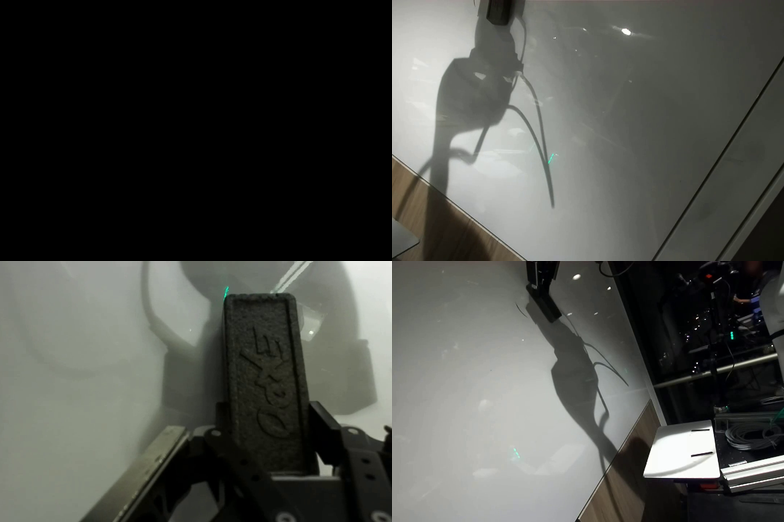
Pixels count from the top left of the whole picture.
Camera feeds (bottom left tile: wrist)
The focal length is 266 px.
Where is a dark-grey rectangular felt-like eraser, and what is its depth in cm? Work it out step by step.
Location: (266, 369)
Opposite edges: (226, 390), (305, 380)
Span in the image = √((305 − 226)² + (390 − 380)²) = 80 px
True span ≈ 4.8 cm
Distance from the camera = focal length × true span / span in the image = 266 × 4.8 / 80 = 16.0 cm
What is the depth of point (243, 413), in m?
0.151
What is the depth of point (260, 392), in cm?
15.6
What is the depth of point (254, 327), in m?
0.169
